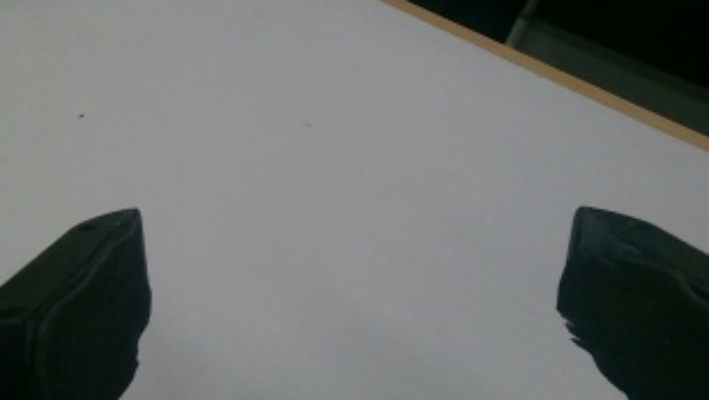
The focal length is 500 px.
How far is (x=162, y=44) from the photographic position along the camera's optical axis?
0.29m

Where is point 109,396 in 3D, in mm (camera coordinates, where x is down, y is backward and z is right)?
(30, -73, -37)

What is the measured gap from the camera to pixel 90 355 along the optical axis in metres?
0.07

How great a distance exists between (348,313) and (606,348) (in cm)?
10.9

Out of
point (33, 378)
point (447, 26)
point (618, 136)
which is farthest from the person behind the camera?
point (447, 26)

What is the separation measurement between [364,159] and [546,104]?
0.626ft

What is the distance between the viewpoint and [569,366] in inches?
7.87

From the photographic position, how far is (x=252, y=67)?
0.30m

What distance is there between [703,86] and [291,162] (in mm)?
1666

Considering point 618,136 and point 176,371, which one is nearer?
point 176,371

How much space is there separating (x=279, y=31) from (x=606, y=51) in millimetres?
1510

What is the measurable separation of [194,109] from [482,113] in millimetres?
193

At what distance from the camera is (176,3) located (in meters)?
0.34

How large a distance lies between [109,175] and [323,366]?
118 mm

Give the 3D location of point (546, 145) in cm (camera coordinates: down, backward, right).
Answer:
(-3.5, -33.5, 12.3)

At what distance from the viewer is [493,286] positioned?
221 millimetres

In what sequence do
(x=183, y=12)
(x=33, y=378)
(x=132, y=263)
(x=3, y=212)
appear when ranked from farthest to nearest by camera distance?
(x=183, y=12)
(x=3, y=212)
(x=132, y=263)
(x=33, y=378)

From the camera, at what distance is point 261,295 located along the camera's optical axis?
18.0 centimetres

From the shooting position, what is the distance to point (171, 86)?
0.862 feet

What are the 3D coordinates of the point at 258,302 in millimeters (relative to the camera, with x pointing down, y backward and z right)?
(37, -178, -35)

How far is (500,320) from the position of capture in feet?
0.68

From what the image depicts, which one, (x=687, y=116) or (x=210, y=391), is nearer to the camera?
(x=210, y=391)

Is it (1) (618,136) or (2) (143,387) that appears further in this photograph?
(1) (618,136)
